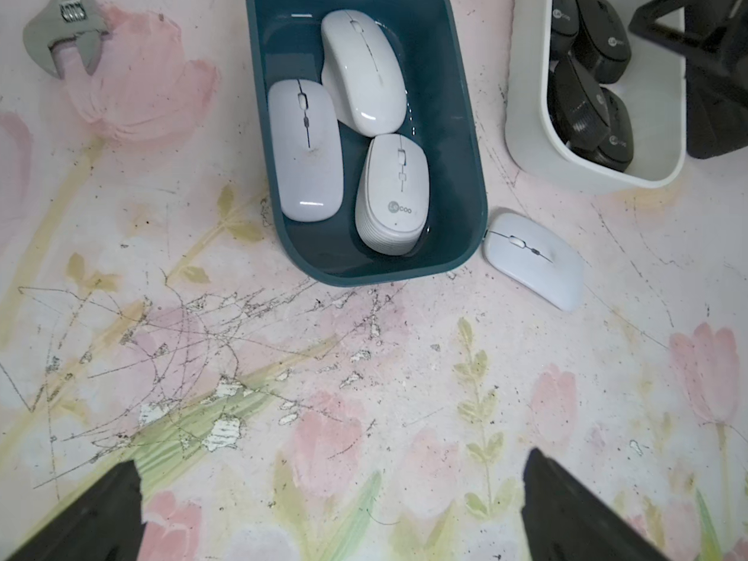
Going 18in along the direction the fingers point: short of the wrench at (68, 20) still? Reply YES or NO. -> NO
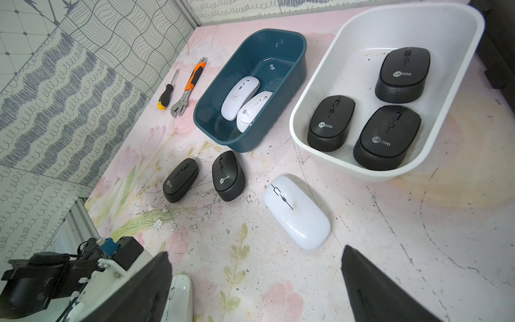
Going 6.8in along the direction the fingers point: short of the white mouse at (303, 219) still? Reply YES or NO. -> NO
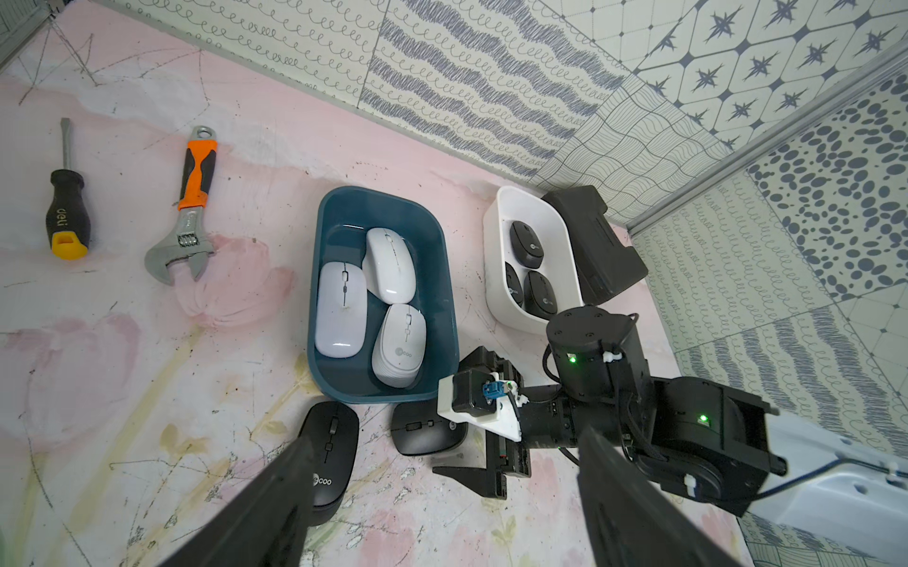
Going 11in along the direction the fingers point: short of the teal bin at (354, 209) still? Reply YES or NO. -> YES
